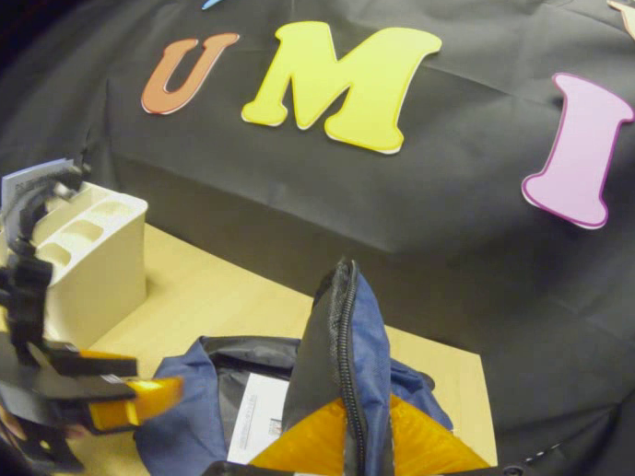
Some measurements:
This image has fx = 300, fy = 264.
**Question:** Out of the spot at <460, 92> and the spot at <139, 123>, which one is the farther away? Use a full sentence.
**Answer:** When the spot at <460, 92> and the spot at <139, 123> are compared by camera distance, the farther is the spot at <139, 123>.

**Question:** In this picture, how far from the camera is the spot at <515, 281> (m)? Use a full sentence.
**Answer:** In this image, the depth of the spot at <515, 281> is roughly 0.450 metres.

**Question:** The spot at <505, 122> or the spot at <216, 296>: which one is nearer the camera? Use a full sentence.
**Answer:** Between the spot at <505, 122> and the spot at <216, 296>, the one more in the foreground is the spot at <505, 122>.

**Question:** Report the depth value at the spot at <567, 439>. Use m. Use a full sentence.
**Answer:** The distance between the camera and the spot at <567, 439> comes out to 0.379 metres.

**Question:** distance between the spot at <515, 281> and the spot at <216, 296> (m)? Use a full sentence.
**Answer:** The spot at <515, 281> and the spot at <216, 296> sit about 0.575 metres from each other.

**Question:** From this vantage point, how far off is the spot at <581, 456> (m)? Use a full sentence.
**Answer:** Along the camera's viewing axis, the spot at <581, 456> is 0.306 metres out.

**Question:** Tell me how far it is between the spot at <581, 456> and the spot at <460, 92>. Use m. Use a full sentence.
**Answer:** The distance from the spot at <581, 456> to the spot at <460, 92> is 0.944 metres.

